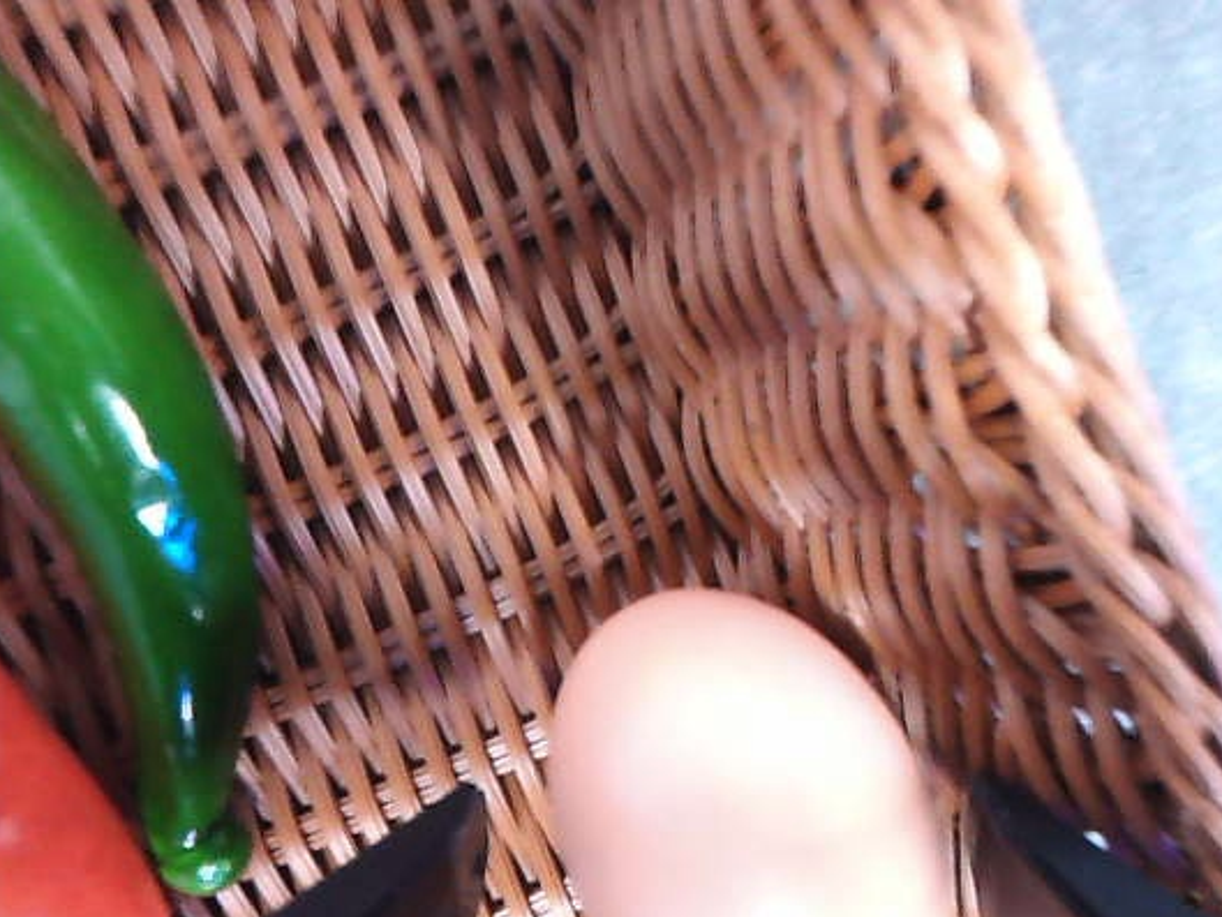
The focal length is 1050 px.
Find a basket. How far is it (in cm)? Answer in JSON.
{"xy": [587, 306], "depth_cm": 14.2}
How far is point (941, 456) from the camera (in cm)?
11.2
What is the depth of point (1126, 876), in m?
0.100
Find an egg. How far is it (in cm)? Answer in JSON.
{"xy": [751, 837], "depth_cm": 11.7}
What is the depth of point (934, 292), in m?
0.104
